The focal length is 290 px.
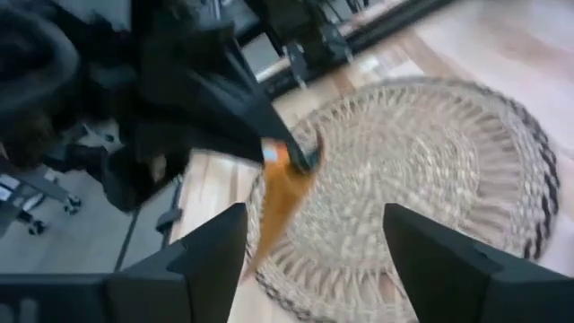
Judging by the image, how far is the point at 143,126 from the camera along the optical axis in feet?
0.46

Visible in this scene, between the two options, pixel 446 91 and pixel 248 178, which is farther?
pixel 248 178

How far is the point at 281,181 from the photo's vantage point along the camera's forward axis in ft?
0.43

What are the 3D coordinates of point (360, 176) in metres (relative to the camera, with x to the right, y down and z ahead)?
(0.093, 0.017, 0.377)

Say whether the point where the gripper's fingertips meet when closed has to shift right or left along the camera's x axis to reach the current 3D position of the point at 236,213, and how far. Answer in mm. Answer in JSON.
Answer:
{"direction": "left", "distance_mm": 27}

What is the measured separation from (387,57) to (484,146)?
27.6 centimetres

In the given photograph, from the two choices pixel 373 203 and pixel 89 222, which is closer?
pixel 373 203

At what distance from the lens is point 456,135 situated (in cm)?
34.6

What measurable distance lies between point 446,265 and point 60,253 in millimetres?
3292

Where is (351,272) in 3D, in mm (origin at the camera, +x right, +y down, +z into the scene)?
(65, 113, 302)

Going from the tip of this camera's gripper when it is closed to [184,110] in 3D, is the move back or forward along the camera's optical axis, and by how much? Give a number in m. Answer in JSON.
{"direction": "forward", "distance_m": 0.026}

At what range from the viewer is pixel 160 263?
0.06 meters

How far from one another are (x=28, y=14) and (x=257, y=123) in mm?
87

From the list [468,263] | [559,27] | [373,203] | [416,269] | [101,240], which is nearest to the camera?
[468,263]

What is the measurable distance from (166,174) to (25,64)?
10.1 cm

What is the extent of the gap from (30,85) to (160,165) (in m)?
0.09

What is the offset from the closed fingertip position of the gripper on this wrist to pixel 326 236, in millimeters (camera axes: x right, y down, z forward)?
(34, 68, 236)

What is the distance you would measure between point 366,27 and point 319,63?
0.424 ft

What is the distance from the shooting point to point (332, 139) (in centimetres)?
45.2

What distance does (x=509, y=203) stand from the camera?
268mm

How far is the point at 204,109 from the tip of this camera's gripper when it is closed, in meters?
0.07

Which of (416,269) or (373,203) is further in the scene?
(373,203)

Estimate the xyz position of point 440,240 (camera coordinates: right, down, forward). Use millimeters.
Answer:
(39, 20, 74)

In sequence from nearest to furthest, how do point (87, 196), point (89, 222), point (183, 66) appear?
point (183, 66) → point (89, 222) → point (87, 196)

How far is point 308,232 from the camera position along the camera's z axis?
1.183ft

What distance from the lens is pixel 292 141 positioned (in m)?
0.14

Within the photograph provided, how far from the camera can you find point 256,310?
0.33 meters
